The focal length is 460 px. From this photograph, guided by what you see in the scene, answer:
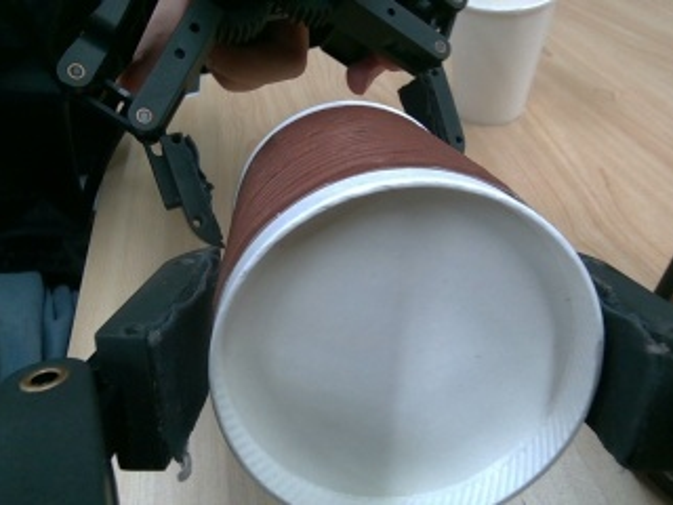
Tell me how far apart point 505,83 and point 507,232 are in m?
0.30

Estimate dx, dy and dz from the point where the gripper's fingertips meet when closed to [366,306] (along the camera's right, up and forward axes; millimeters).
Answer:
(-5, 0, -40)

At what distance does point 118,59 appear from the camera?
158mm

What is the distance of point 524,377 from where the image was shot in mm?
78

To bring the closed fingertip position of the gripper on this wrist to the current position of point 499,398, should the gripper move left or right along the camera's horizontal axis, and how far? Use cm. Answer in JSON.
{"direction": "right", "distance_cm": 1.8}

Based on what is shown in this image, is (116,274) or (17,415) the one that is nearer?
(17,415)

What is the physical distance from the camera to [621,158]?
11.98 inches

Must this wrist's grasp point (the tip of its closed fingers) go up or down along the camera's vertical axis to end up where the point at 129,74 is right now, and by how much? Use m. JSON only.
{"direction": "up", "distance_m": 0.072}

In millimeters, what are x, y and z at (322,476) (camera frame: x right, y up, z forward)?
(-2, -39, 80)

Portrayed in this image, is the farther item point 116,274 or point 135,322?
point 116,274

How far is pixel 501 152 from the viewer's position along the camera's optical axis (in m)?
0.33

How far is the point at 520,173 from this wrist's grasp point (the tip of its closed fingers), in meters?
0.24

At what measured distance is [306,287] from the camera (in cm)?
7.1

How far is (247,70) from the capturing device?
21.0 cm

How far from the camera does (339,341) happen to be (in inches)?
2.93

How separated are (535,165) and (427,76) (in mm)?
170

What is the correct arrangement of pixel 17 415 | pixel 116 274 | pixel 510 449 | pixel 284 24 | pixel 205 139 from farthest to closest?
1. pixel 205 139
2. pixel 116 274
3. pixel 284 24
4. pixel 510 449
5. pixel 17 415

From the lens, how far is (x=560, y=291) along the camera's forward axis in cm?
7.2

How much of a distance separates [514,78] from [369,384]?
1.014ft

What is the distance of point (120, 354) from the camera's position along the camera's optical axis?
0.07 m

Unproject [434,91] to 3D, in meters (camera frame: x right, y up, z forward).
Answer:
(0.038, 0.062, 0.176)

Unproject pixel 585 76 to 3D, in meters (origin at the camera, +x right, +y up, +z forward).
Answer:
(0.207, 0.146, 0.376)

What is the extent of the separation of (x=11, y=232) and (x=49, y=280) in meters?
0.06

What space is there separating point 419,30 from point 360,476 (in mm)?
151

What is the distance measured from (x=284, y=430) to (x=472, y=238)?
4.5 cm

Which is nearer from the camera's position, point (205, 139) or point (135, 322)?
point (135, 322)

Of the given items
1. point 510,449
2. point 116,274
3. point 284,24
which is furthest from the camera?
point 116,274
